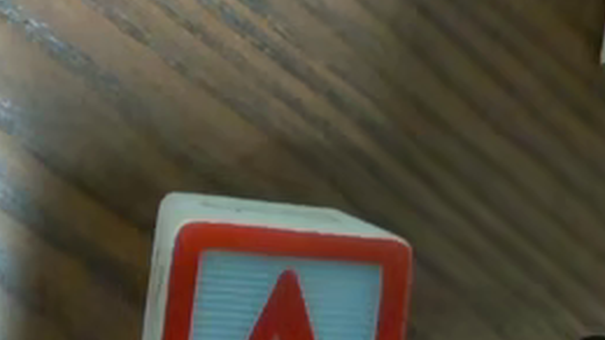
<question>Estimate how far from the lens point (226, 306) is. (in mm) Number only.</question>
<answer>87</answer>
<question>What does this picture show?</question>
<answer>It shows part of a white and red toy block, with what looks like a red letter A on it, on a brown wood-grained surface.</answer>
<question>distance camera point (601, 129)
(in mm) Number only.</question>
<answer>134</answer>
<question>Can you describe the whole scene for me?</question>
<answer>A white block with a red-framed face sits on a brown, wood-grained surface, partly cut off by the bottom of the picture. Its face has a pale, ridged background with a pointed red shape that looks like the top of a letter A. Most of the rest of the view is bare surface, with a small bit of something white at the right edge.</answer>
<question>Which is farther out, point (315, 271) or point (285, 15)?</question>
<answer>point (285, 15)</answer>
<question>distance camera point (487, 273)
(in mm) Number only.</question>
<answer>131</answer>
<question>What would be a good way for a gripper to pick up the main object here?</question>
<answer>Grip it by two opposite sides</answer>
